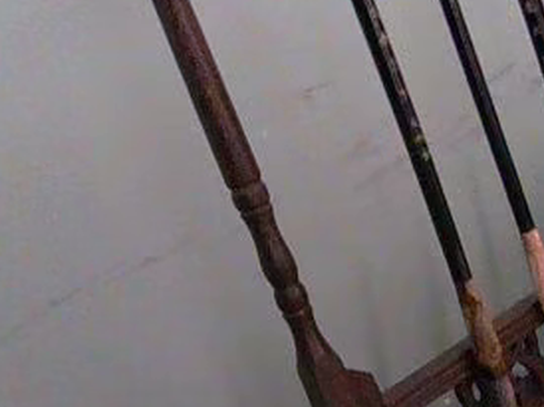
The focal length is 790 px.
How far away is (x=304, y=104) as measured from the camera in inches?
15.85

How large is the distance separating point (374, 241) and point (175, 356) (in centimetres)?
12.4

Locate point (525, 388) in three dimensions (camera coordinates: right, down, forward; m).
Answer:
(0.096, 0.071, 0.301)

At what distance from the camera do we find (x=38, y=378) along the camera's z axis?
0.360 metres

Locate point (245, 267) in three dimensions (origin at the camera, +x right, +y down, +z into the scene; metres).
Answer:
(-0.014, 0.033, 0.398)

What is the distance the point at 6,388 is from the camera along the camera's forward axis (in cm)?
35.4

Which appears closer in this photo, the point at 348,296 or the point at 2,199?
the point at 2,199

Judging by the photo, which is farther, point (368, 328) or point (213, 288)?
point (368, 328)

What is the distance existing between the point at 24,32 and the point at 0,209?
7.9 cm

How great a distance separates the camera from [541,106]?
0.463 meters

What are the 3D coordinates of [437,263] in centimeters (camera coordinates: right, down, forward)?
(9.2, 3.4, 44.3)

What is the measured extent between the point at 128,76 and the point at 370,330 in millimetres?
188

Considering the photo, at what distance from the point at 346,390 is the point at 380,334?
19.9 cm

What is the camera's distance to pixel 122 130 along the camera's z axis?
1.196 feet

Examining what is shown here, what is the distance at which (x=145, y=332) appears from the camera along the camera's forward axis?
0.379 meters

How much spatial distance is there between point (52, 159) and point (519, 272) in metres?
0.277

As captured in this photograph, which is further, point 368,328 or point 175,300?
point 368,328

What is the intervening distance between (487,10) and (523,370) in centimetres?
21.8

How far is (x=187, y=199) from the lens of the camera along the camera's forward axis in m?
0.382

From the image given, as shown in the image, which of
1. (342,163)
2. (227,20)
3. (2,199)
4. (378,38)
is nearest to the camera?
(378,38)

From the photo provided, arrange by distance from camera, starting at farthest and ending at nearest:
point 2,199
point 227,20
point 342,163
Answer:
point 342,163 > point 227,20 > point 2,199

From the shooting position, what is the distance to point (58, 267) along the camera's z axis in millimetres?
359

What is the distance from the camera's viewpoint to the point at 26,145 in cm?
34.7
